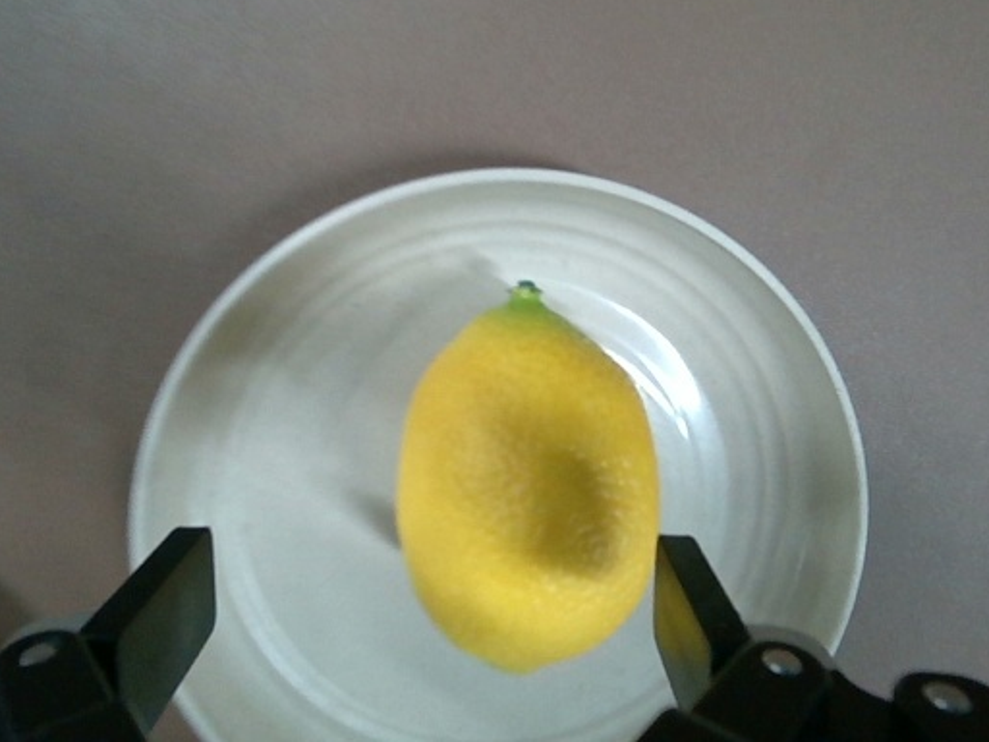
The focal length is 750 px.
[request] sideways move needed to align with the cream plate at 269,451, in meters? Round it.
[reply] Around 0.05 m to the left.
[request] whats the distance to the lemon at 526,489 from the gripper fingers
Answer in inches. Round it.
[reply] Something like 1 in.
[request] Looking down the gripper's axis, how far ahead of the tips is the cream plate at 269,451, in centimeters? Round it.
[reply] That'd be 4 cm.
